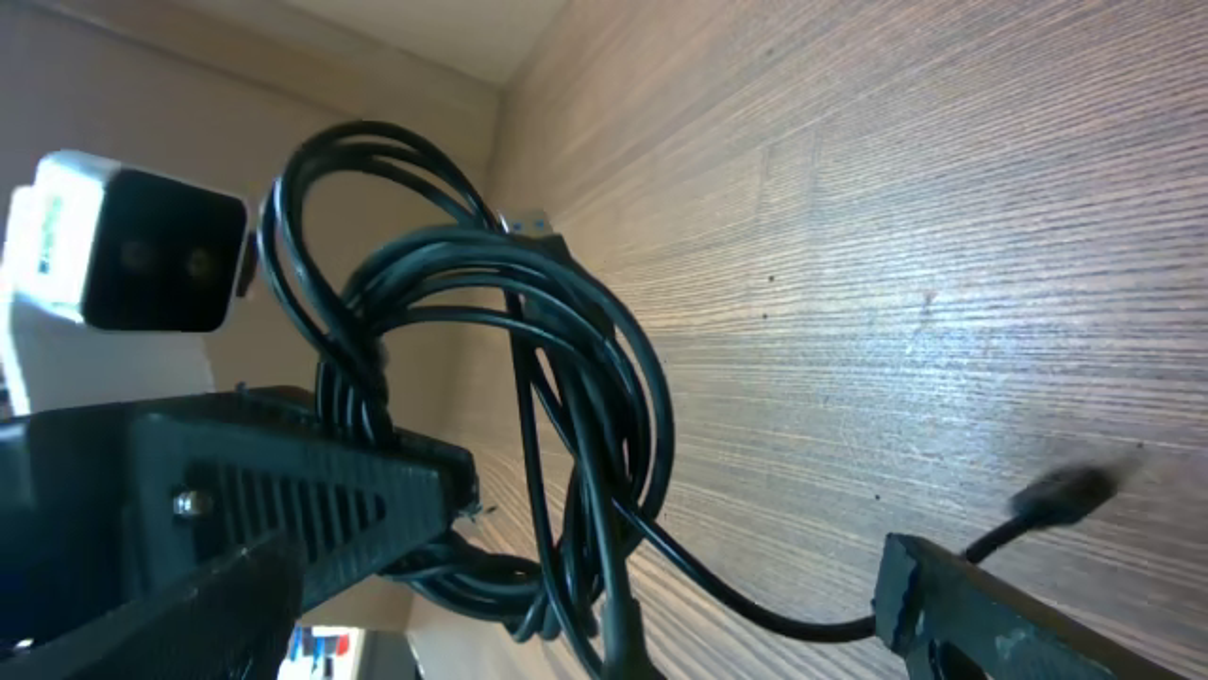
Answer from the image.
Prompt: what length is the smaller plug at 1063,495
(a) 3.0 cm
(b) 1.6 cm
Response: (a) 3.0 cm

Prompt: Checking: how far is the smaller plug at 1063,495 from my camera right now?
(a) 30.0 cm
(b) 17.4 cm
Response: (b) 17.4 cm

